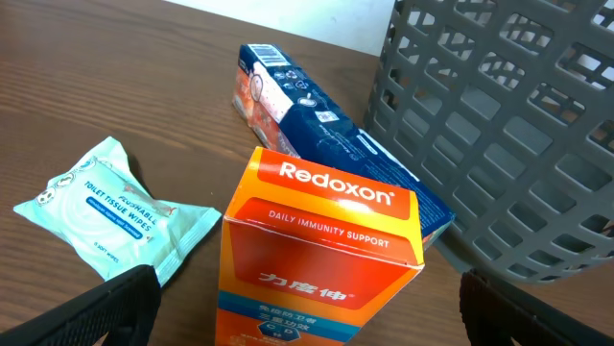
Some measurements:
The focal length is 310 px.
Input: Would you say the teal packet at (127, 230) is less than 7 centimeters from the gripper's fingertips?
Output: No.
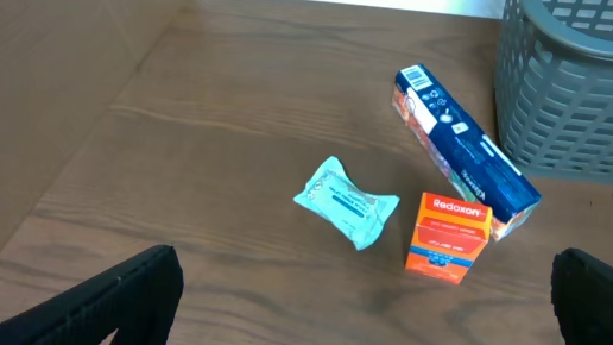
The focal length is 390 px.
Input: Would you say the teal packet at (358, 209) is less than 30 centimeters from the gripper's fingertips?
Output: No.
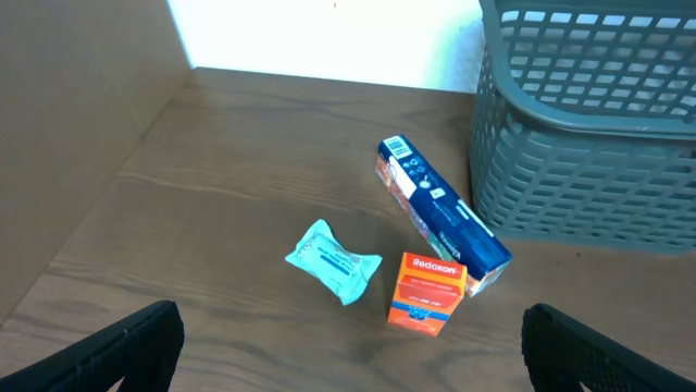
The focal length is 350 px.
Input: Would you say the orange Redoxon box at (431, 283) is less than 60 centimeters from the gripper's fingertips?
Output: Yes.
